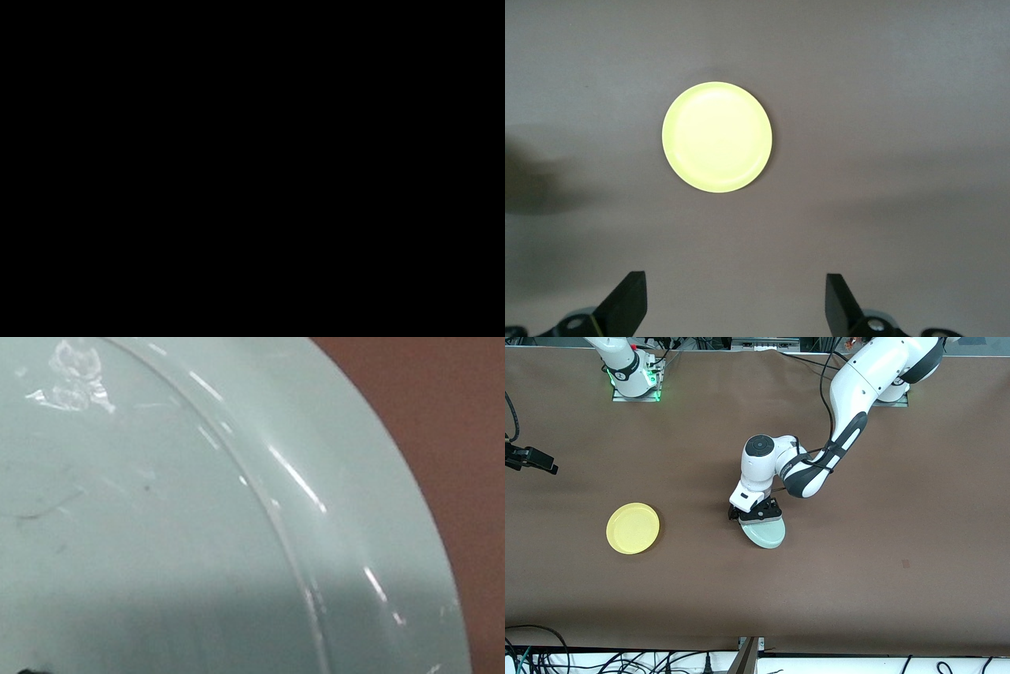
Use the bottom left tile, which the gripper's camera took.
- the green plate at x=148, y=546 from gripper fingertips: 71 millimeters.
